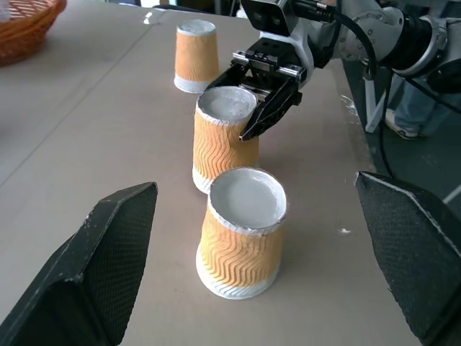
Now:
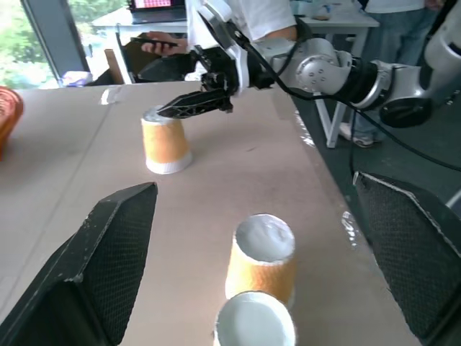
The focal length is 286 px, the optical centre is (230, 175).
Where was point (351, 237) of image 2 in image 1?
hidden
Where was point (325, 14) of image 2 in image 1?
out of view
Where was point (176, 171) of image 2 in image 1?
[201, 92]
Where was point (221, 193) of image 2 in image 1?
hidden
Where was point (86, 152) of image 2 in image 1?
[118, 61]
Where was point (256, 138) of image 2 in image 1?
hidden
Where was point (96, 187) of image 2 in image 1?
[121, 92]
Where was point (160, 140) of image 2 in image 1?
[191, 53]
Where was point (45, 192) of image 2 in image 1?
[72, 86]
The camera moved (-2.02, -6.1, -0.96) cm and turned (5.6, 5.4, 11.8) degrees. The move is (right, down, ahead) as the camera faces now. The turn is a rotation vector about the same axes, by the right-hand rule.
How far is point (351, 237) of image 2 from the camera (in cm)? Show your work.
In image 1: hidden, so can't triangulate
Depth: about 33.6 cm
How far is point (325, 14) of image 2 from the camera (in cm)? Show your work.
In image 1: out of view, so can't triangulate
Depth: about 127.1 cm
